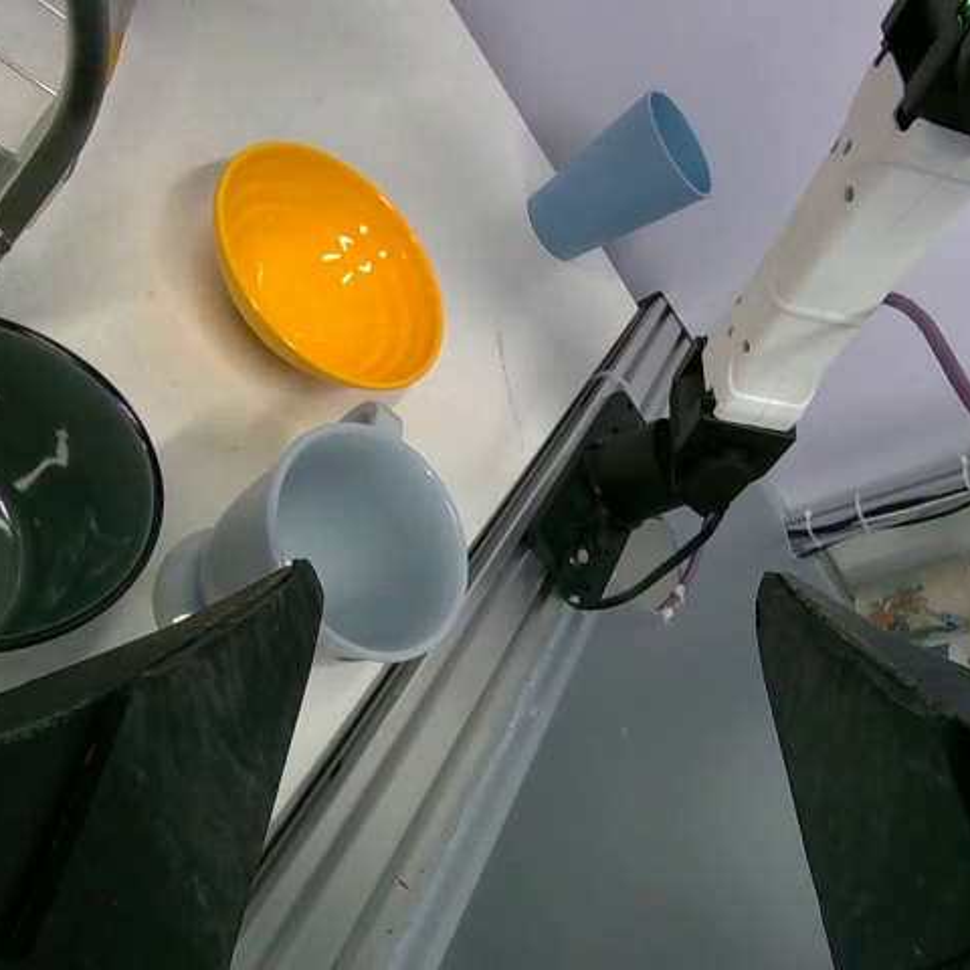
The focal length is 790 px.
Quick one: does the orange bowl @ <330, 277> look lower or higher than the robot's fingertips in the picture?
Higher.
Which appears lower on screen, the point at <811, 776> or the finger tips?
The point at <811, 776>.
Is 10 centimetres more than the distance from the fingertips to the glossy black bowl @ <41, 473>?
No.
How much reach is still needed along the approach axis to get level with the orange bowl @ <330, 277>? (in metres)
0.262 metres.
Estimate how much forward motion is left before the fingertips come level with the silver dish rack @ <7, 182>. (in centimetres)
13.3 centimetres.
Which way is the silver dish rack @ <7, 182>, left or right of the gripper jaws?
Left.
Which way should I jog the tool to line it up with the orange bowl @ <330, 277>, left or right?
Left.
